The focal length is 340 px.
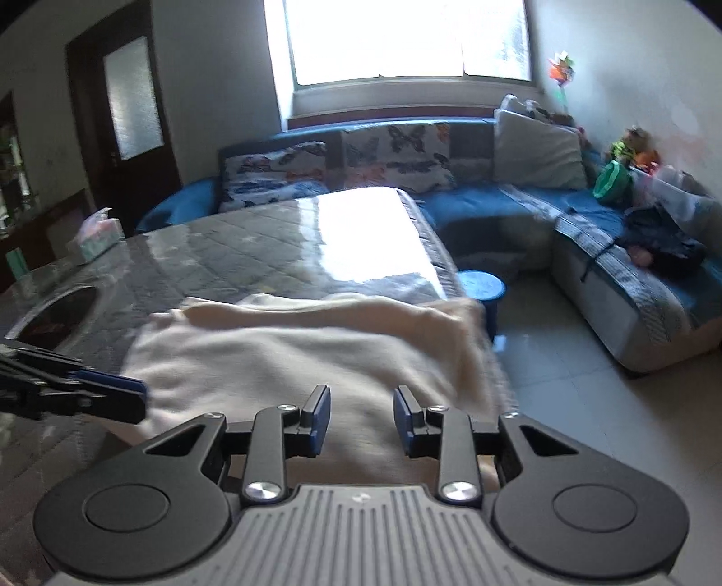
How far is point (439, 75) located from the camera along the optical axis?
2.18m

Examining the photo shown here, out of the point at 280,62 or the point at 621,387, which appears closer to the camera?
the point at 621,387

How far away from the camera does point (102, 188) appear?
6.447ft

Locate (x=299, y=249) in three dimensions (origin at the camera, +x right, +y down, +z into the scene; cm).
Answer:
(-7.9, -8.0, 42.3)

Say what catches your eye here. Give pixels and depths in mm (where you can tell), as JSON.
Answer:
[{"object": "blue sofa", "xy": [519, 207], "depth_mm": 1387}, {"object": "round dark inset", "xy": [54, 316]}, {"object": "blue stool", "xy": [480, 283], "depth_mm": 1171}, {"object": "tissue box", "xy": [97, 239], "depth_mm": 565}]

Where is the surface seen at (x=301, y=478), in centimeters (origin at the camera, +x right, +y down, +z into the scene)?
(-3.0, 8.2, 15.0)

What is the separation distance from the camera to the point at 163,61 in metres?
1.44

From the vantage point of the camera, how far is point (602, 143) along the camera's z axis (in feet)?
5.18

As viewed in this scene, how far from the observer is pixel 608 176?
4.338 feet

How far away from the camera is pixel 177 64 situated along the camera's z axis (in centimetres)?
147.9

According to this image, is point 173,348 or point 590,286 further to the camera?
point 590,286

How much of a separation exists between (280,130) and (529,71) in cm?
221.7

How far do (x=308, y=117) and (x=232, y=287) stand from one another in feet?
6.77

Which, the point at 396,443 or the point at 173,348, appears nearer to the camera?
the point at 396,443

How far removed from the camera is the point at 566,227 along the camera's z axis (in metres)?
1.21

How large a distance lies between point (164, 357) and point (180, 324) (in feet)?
0.14

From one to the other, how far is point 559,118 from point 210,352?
2549mm

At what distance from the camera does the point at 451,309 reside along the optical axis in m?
0.24
